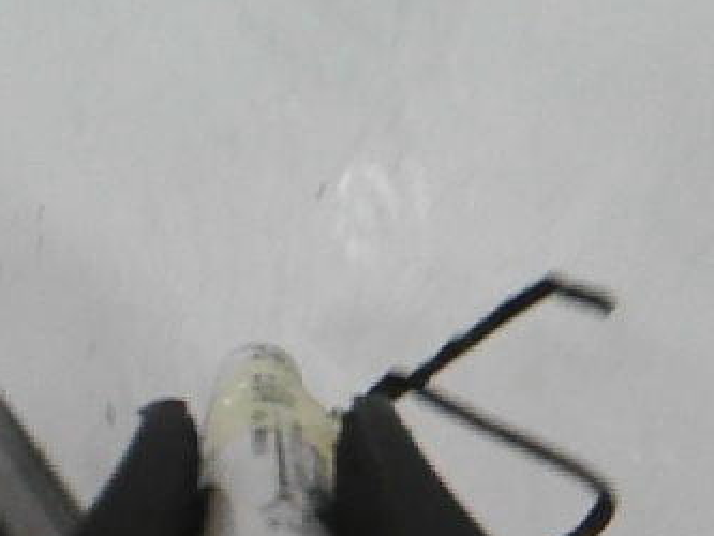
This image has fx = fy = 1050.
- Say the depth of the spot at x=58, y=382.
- 26.5 centimeters
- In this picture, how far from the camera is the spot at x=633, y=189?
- 20.2 centimeters
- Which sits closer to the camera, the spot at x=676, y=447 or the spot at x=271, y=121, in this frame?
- the spot at x=676, y=447
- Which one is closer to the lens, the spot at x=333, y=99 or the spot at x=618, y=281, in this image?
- the spot at x=618, y=281
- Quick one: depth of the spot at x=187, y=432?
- 10.3 centimeters
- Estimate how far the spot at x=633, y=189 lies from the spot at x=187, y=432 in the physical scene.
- 12.4 centimeters
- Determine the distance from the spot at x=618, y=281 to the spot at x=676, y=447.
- 3.1 centimeters
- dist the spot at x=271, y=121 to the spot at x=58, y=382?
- 8.7 centimeters
